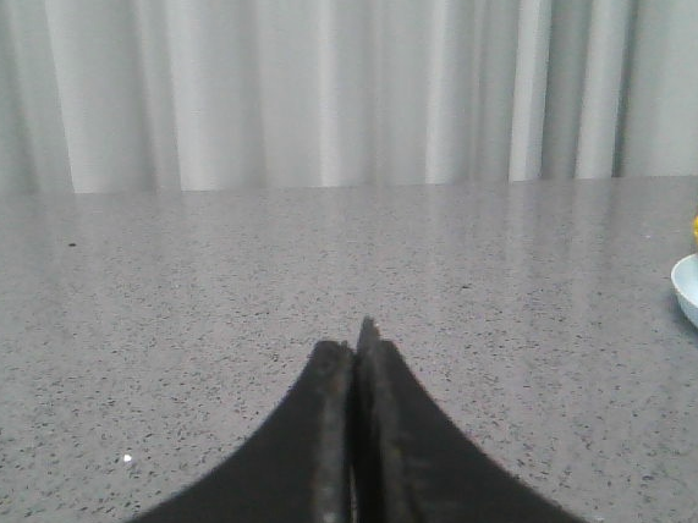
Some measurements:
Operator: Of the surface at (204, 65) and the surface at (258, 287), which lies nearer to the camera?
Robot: The surface at (258, 287)
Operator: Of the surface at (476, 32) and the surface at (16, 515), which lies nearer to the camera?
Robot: The surface at (16, 515)
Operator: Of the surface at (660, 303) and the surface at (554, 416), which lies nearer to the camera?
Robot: The surface at (554, 416)
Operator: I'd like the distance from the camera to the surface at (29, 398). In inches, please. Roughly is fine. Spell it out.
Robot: Twelve inches
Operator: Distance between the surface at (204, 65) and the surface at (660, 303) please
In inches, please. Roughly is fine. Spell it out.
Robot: Twenty-one inches
